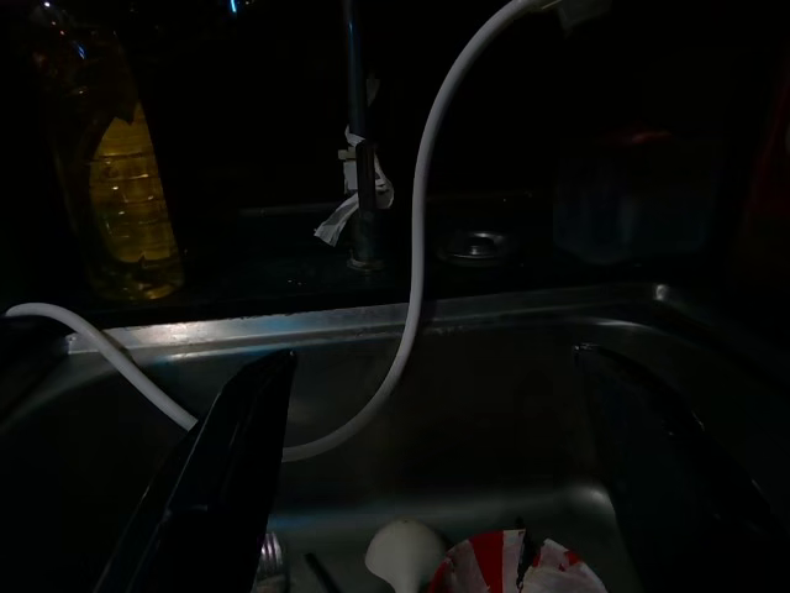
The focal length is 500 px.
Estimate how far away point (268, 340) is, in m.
0.410
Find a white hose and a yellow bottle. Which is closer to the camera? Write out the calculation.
White hose: at (495, 24), depth ≈ 30.9 cm
Yellow bottle: at (136, 266), depth ≈ 42.7 cm
Depths: 30.9 < 42.7
Answer: white hose
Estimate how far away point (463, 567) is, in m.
0.384
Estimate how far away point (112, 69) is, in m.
0.372
